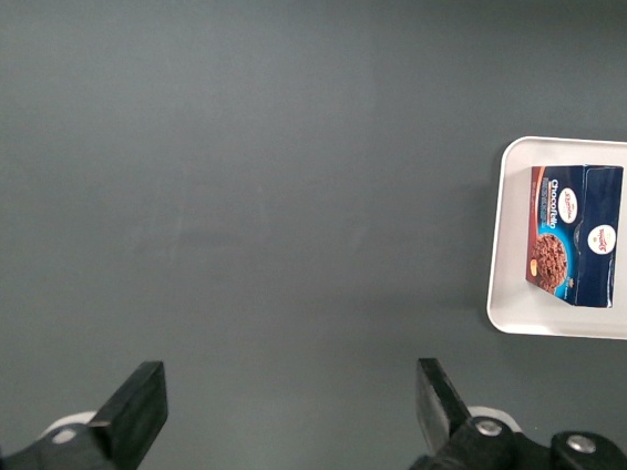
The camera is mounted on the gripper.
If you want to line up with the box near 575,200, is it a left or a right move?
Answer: Right.
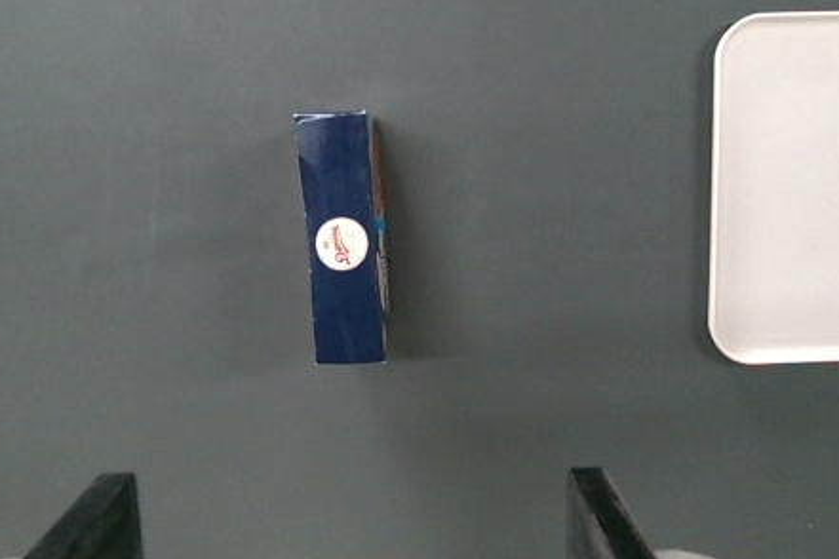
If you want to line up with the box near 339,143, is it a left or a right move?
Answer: Left.
